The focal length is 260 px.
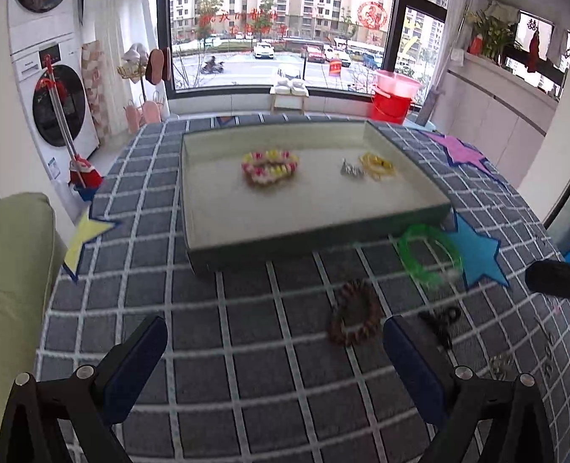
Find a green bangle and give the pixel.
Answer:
(430, 260)

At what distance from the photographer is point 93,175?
957 mm

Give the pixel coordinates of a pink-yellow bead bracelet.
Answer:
[270,167]

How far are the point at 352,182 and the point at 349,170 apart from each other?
2.1 centimetres

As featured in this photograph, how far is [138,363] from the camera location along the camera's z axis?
7.2 cm

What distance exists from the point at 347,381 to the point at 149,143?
409 millimetres

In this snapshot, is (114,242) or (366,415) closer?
(366,415)

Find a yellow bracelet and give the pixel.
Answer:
(377, 165)

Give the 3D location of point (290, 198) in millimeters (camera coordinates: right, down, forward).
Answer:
(6, -36, 279)

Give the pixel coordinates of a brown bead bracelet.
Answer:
(354, 312)

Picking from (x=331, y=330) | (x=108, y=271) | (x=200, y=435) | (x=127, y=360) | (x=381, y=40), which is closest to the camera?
(x=127, y=360)

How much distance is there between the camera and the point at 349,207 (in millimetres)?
278

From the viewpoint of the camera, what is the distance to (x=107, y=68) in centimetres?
116.3

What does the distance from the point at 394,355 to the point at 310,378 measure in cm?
8.7

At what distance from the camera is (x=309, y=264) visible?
0.736 ft

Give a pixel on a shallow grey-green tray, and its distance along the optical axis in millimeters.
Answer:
(314, 236), 215 millimeters

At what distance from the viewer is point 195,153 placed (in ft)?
1.087

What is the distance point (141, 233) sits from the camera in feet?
0.761

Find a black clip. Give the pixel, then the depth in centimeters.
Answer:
(442,321), 17.5 centimeters

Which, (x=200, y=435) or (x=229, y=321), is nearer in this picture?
(x=200, y=435)

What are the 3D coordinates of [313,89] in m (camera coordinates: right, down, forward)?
(0.235, -1.129, 1.834)

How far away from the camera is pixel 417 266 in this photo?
217mm

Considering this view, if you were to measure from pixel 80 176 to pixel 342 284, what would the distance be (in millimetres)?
1313
